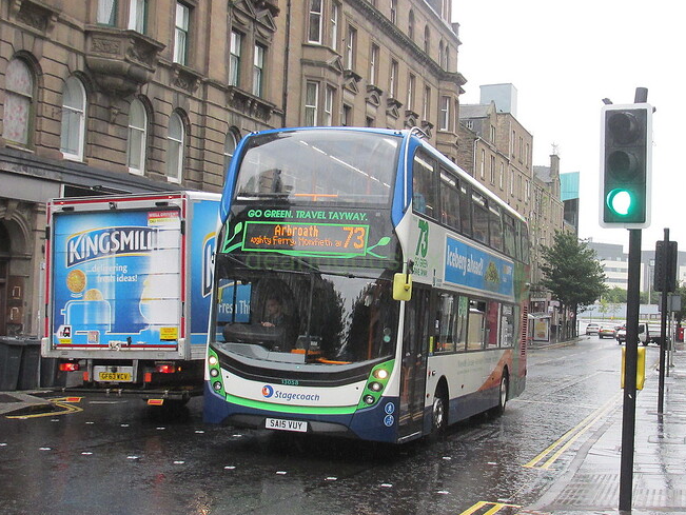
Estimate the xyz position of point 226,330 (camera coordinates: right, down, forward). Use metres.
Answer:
(-1.48, 0.92, 11.24)

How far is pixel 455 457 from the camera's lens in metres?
12.1

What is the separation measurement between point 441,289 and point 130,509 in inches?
236

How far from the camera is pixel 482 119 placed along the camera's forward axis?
68401mm

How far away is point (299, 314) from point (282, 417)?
127 cm

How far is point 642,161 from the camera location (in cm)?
815

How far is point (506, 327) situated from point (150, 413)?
7.01 m

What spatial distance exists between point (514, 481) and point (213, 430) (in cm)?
478

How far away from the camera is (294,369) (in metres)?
10.7

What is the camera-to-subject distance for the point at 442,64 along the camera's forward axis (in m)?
50.6

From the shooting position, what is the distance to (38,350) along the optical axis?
1785cm

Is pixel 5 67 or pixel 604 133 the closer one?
pixel 604 133

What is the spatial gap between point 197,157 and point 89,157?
17.2ft

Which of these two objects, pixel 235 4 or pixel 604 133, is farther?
pixel 235 4

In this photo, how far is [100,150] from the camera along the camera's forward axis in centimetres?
2291

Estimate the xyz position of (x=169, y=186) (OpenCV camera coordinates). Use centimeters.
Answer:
(-499, -203, 2544)

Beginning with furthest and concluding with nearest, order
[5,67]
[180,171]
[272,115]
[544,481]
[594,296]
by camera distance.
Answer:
[594,296] → [272,115] → [180,171] → [5,67] → [544,481]

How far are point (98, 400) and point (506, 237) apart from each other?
8.37 metres

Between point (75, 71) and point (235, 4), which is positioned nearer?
point (75, 71)

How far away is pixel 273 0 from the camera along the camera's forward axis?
103ft

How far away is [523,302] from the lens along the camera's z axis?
19.3 m

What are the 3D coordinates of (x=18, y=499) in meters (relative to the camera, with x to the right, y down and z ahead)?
(-2.96, 2.21, 8.07)

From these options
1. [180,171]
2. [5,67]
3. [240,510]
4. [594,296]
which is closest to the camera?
[240,510]
